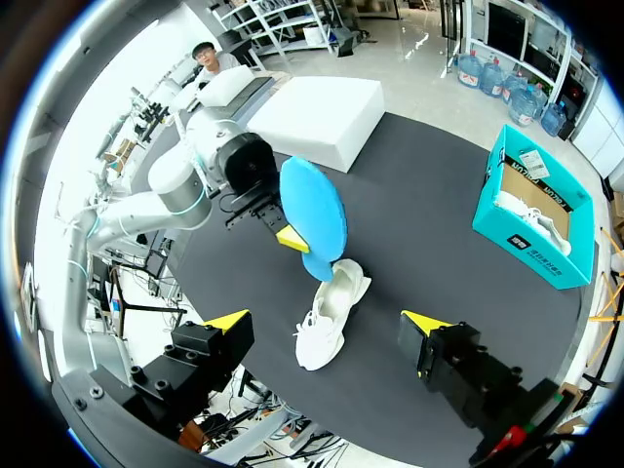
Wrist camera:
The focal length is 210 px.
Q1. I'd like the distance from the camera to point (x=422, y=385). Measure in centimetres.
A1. 37.3 centimetres

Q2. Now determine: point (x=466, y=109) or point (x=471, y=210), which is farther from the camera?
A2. Point (x=466, y=109)

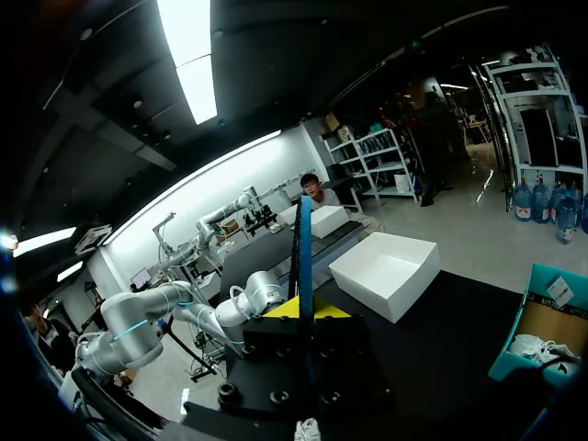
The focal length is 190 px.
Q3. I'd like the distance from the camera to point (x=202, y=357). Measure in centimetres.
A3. 160.4 centimetres

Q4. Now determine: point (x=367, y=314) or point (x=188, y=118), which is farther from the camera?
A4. Point (x=188, y=118)

